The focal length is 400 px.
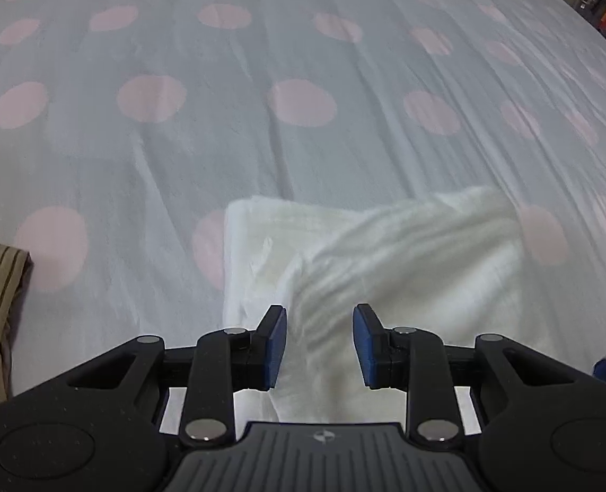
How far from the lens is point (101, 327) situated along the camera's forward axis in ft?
0.779

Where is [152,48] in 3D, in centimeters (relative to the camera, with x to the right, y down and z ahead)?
(-17.7, -22.4, 38.9)

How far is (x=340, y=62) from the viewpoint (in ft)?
1.390

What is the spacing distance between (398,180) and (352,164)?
4.3 cm

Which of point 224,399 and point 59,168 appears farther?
point 59,168

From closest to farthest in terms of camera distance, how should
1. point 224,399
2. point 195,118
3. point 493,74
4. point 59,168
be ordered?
point 224,399
point 59,168
point 195,118
point 493,74

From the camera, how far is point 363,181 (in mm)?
336

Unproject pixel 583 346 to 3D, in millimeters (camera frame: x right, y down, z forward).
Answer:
(251, 96, 282)

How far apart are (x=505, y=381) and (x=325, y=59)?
0.429 meters

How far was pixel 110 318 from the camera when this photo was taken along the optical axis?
24.2 centimetres

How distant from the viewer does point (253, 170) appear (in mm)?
323

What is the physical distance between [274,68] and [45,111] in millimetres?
253

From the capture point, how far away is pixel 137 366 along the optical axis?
82 mm

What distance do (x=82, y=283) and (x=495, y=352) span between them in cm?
26.2

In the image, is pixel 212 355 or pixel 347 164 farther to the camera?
pixel 347 164

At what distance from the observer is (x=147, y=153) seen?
0.314 meters

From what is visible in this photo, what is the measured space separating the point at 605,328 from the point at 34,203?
0.531m

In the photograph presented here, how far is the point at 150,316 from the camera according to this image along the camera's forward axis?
0.248 metres

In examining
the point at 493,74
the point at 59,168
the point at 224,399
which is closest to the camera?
the point at 224,399

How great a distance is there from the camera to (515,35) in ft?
1.968

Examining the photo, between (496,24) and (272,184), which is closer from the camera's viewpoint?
(272,184)

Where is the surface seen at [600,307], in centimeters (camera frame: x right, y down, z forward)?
(29.3, 6.8, 30.6)

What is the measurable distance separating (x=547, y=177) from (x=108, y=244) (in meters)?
0.446
